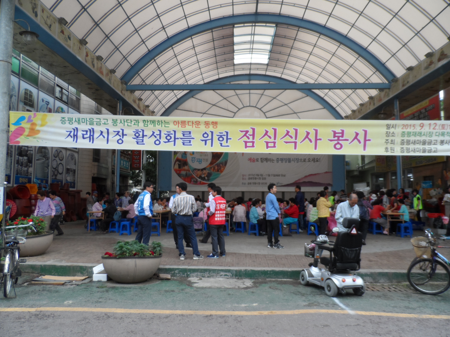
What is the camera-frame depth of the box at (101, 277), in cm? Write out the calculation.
Edges: (92, 277), (108, 277)
Actual size across the line of sight ~ 31.2 cm
Size in pixels = 108 - 92 = 16 px
Focal length ~ 310 px
Depth = focal length * actual size / size in pixels = 310 * 31.2 / 16 = 604.5 cm
